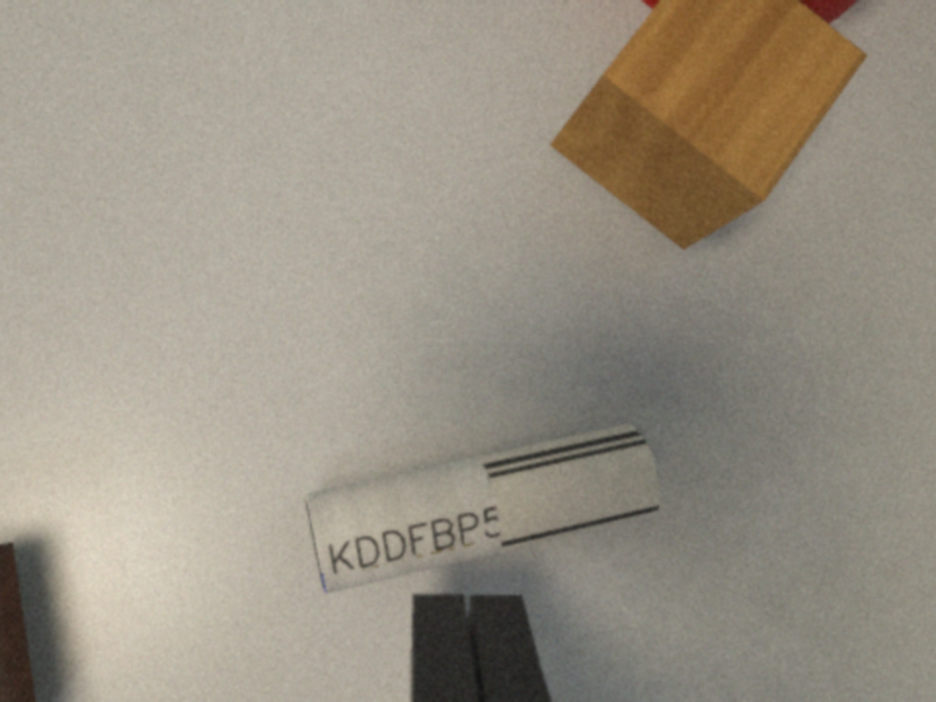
Move the jaws to point at the block at 708,110: how far each way? A rough figure will do.

That's 3 cm to the right and 6 cm up.

Check the distance from my fingertips to the spot at 632,416. A rough figure will do.

Approximately 5 cm.

Camera view: the spot at 127,642 left or right of the gripper?

I'm going with left.

Where do I need to move, side to side and up and down, to be pointing at the battery at 480,506? A rough figure will do.

Shift 0 cm to the right and 1 cm up.

Where does the spot at 919,18 sit laterally compared with the fingertips? A rough figure will do.

Estimate: 9 cm to the right.

